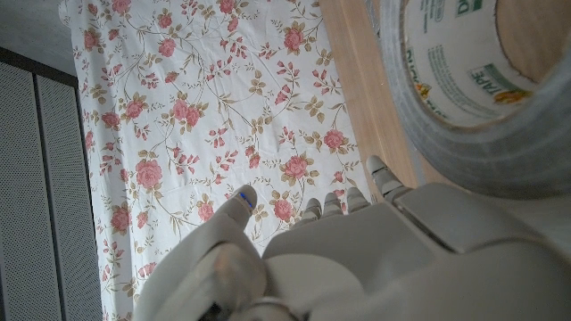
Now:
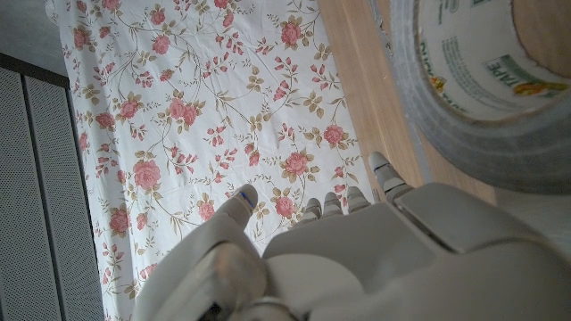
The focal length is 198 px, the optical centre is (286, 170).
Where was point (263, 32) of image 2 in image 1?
[267, 37]
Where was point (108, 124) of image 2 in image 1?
[113, 123]
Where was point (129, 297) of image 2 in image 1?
[127, 295]
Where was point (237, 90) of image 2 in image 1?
[240, 93]
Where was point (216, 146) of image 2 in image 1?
[217, 148]
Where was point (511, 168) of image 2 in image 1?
[485, 173]
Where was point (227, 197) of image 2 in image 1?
[227, 198]
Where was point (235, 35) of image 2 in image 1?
[240, 39]
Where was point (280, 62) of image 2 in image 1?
[282, 67]
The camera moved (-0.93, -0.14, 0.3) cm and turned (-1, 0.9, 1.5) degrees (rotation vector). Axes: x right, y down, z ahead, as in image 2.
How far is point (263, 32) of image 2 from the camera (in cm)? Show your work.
In image 1: (267, 37)
Lens distortion: small, but non-square pixels can throw off triangulation
Depth by eye ≈ 53.7 cm
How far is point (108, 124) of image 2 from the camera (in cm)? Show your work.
In image 1: (113, 123)
Lens distortion: small
Corrected for the turn = (113, 123) rotated by (1, -0.9, -1.5) degrees = (105, 123)
Disparity in x = 105 - 108 = -3 px, too small to triangulate
Depth by eye ≈ 59.9 cm
